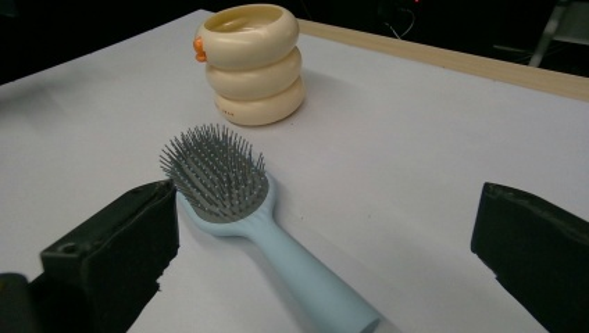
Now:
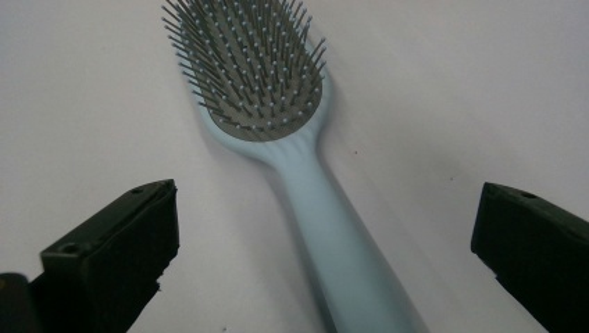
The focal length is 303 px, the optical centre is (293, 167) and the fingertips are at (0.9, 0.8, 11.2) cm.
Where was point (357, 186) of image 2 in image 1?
[308, 237]
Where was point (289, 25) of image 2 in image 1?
[239, 150]
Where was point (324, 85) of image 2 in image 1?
[268, 179]
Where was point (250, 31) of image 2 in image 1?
[216, 158]
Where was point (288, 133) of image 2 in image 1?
[251, 212]
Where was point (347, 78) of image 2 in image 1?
[285, 178]
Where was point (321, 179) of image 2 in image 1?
[280, 234]
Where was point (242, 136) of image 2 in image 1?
[220, 221]
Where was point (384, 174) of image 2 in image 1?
[324, 225]
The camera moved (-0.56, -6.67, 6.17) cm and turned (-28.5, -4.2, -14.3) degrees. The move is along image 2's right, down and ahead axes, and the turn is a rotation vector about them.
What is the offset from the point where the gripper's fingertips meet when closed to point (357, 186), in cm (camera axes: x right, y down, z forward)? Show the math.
Match in image 1: (308, 237)
Lens distortion: small
Without the rotation = (308, 237) rotated by (28.5, 4.2, 14.3) degrees = (332, 89)
Parallax in y = 89 - 186 = -97 px
Pixels from centre = 89 - 167 = -78 px
Depth = (focal length × move down - pixels from centre × move ahead) / parallax = (303 × (-6.67) - (-78) × 6.17) / (-97) = (-2021.01 - (-481.26)) / (-97) = -1539.75 / (-97) = 15.9 cm
Right of the camera = (x - centre x) × depth / focal length = (357 - 293) × 15.9 / 303 = 3.4 cm
Down from the camera = (y - centre y) × depth / focal length = (186 - 167) × 15.9 / 303 = 1.0 cm
From the fingertips = (right, down, depth) - fingertips = (3.4, 1.0, 15.9) - (0.9, 0.8, 11.2) = (2.5, 0.2, 4.7) cm
Between the fingers? no
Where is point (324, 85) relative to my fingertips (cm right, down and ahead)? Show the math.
Match in image 1: (268, 179)
Lens distortion: small
Without the rotation = (268, 179) rotated by (28.5, 4.2, 14.3) degrees = (307, 15)
Parallax in y = 15 - 85 = -70 px
Pixels from centre = 15 - 167 = -152 px
Depth = (focal length × move down - pixels from centre × move ahead) / parallax = (303 × (-6.67) - (-152) × 6.17) / (-70) = (-2021.01 - (-937.84)) / (-70) = -1083.17 / (-70) = 15.5 cm
Right of the camera = (x - centre x) × depth / focal length = (324 - 293) × 15.5 / 303 = 1.6 cm
Down from the camera = (y - centre y) × depth / focal length = (85 - 167) × 15.5 / 303 = -4.2 cm
From the fingertips = (right, down, depth) - fingertips = (1.6, -4.2, 15.5) - (0.9, 0.8, 11.2) = (0.7, -5.0, 4.3) cm
Between the fingers? no
